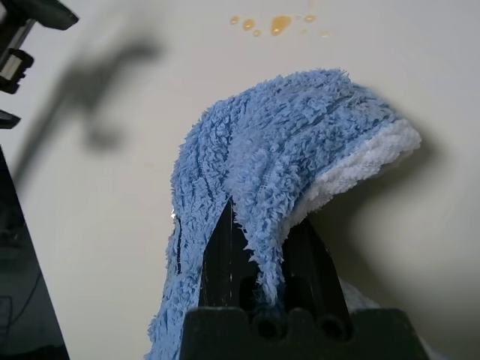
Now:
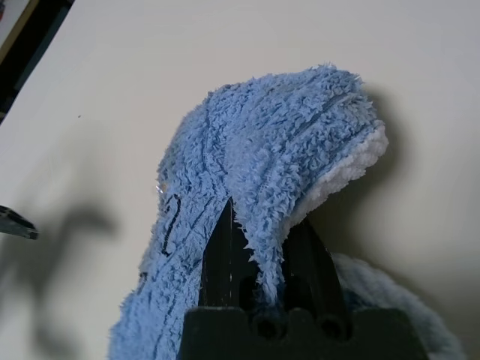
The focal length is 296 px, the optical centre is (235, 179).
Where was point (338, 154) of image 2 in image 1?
moved
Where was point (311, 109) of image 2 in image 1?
moved
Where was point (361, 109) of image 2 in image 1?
moved
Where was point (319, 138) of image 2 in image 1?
moved
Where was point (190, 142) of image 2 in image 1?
moved
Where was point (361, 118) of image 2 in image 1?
moved
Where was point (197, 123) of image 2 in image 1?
moved
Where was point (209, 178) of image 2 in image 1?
moved
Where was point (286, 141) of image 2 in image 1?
moved
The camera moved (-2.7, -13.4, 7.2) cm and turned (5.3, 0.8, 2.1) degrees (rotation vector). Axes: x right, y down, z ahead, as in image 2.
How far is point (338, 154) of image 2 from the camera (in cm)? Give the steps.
In image 1: it moved, so can't triangulate
Estimated depth ≈ 9.1 cm
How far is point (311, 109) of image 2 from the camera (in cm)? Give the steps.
In image 1: it moved, so can't triangulate
Estimated depth ≈ 9.3 cm
